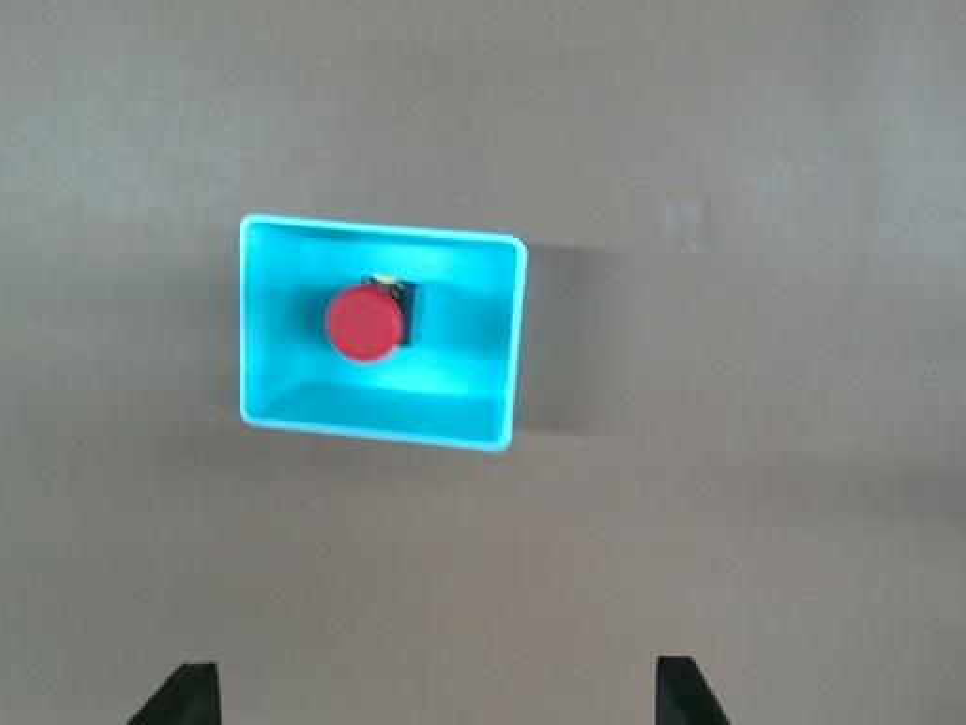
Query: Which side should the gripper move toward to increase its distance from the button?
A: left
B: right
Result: B
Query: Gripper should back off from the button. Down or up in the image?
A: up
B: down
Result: B
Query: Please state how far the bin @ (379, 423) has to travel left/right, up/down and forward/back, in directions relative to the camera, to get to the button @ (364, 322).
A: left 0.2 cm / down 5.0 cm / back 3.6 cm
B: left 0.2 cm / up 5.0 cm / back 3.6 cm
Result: B
